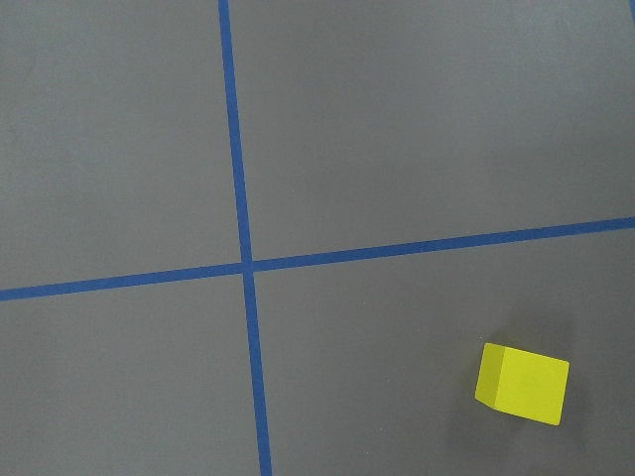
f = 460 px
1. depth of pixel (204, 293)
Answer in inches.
~16.5 inches
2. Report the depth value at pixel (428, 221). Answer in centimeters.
~42.3 centimeters
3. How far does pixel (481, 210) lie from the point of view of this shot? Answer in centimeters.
~42.3 centimeters
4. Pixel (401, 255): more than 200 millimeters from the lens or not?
Yes
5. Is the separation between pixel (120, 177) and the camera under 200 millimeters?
No
